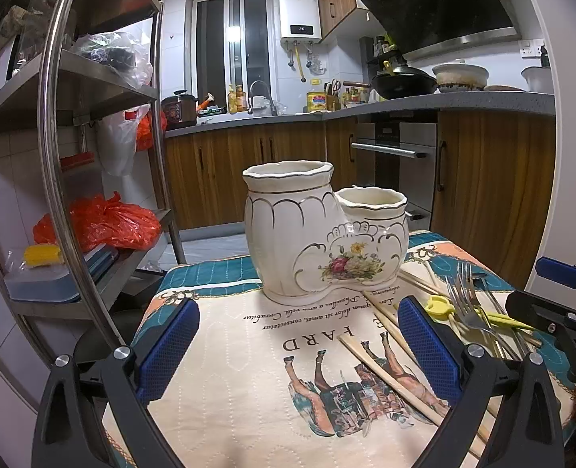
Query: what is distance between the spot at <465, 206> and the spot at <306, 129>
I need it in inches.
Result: My estimate is 47.3 in.
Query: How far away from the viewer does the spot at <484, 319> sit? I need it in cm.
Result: It's about 16.3 cm away.
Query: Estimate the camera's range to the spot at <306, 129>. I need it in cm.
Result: About 150.3 cm.
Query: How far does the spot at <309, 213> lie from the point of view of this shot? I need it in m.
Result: I'd estimate 0.204 m.
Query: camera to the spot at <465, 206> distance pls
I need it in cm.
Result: Its depth is about 53.1 cm.
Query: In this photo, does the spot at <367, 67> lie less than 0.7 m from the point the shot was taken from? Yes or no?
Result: no
